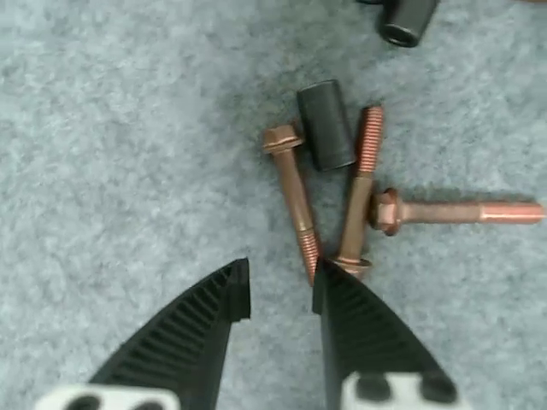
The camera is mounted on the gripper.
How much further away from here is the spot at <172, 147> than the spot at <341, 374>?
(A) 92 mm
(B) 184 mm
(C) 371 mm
A

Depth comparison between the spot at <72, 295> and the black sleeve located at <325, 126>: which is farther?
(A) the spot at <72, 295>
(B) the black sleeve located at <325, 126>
A

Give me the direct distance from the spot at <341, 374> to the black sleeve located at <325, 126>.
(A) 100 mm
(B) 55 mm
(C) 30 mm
A

